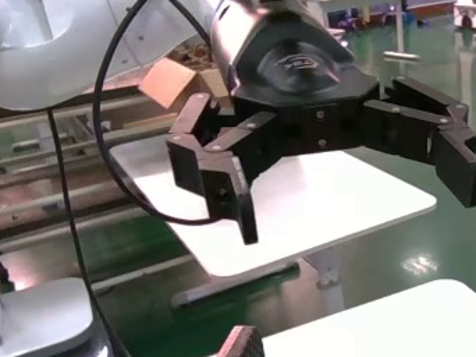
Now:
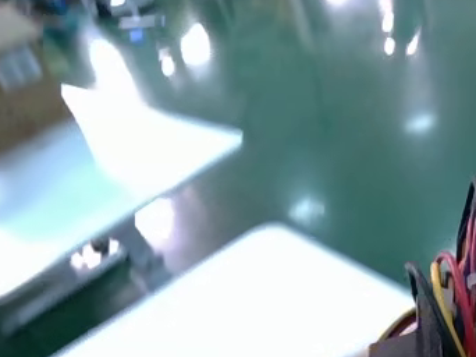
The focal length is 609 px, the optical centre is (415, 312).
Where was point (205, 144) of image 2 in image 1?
[400, 195]
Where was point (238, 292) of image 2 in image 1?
[422, 322]
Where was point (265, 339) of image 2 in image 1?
out of view
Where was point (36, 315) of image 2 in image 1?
[200, 298]
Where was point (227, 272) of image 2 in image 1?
[414, 305]
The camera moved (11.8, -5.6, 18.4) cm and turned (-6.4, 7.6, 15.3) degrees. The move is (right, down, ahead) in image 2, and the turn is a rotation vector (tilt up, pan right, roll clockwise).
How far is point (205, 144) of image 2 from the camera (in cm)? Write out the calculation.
Same point in image 1: (400, 195)
Lens distortion: small
Corrected for the turn = (400, 195) rotated by (6.4, -7.6, -15.3) degrees = (277, 140)
Parallax in x = 277 - 205 = 72 px
Pixels from centre = 277 - 415 = -138 px
Depth = (focal length * move right - pixels from centre * move ahead) / parallax = (609 * 11.8 - (-138) * 18.4) / 72 = (7186.2 - (-2539.2)) / 72 = 9725.4 / 72 = 135.1 cm
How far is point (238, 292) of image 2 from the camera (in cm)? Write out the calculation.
Same point in image 1: (422, 322)
Lens distortion: small
Corrected for the turn = (422, 322) rotated by (6.4, -7.6, -15.3) degrees = (335, 263)
Parallax in x = 335 - 238 = 97 px
Pixels from centre = 335 - 415 = -80 px
Depth = (focal length * move right - pixels from centre * move ahead) / parallax = (609 * 11.8 - (-80) * 18.4) / 97 = (7186.2 - (-1472)) / 97 = 8658.2 / 97 = 89.3 cm
